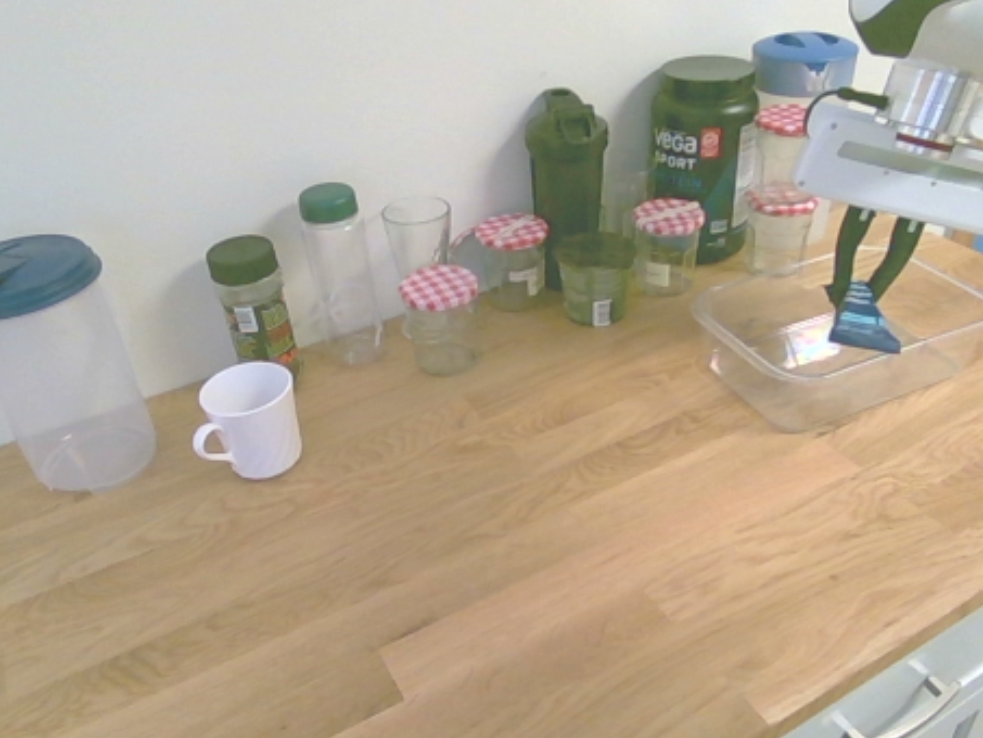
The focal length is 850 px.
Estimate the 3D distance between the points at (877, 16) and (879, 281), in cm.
27.1
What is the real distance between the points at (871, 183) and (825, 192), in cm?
4.0
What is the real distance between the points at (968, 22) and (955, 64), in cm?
4.2
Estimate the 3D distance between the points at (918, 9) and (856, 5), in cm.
6.1
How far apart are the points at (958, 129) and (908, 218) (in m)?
0.090
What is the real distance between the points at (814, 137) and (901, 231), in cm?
12.5
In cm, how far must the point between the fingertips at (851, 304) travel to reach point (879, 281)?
3.6
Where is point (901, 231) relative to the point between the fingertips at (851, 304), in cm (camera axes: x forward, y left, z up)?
-4.5, -2.8, 6.4
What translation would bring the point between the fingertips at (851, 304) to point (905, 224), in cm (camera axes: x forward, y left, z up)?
-4.8, -3.1, 6.9
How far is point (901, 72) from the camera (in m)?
0.735
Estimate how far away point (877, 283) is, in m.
0.821
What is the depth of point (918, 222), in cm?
79.3
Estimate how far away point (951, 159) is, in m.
0.763
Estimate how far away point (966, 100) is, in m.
0.717
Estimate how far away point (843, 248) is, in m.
0.820
